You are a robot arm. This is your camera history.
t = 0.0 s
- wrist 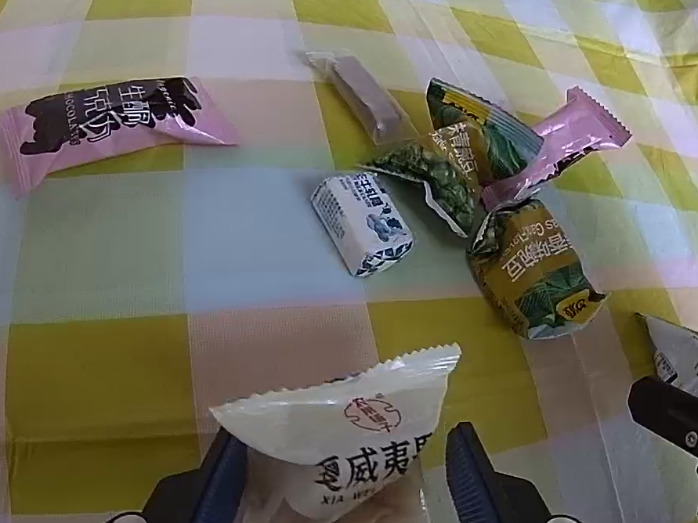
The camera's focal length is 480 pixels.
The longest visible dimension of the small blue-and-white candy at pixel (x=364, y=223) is 36mm.
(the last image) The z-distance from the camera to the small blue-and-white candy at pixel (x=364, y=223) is 152mm.
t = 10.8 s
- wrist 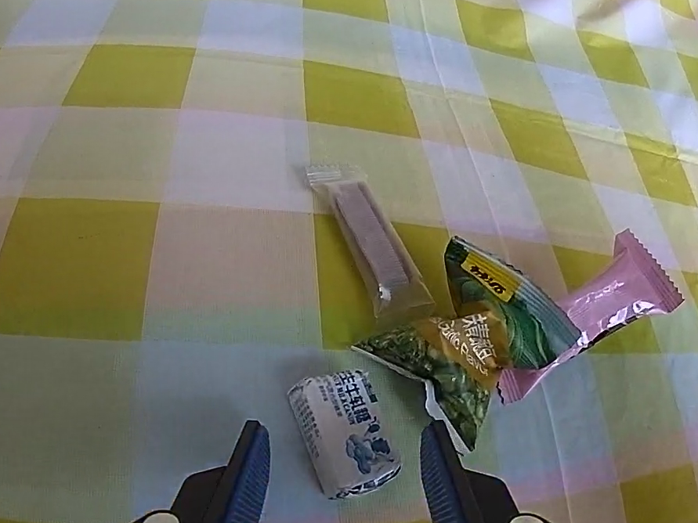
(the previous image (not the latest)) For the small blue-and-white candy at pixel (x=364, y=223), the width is 24mm.
